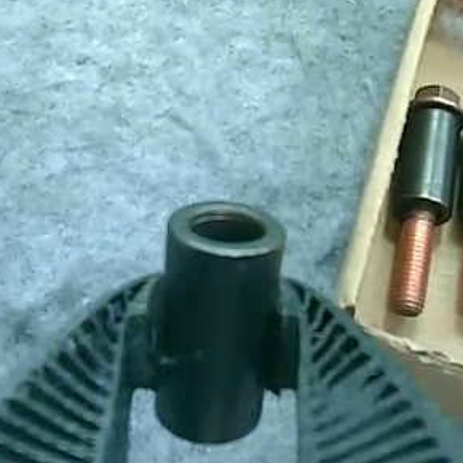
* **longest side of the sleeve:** 41 millimeters
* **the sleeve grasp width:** 21 millimeters
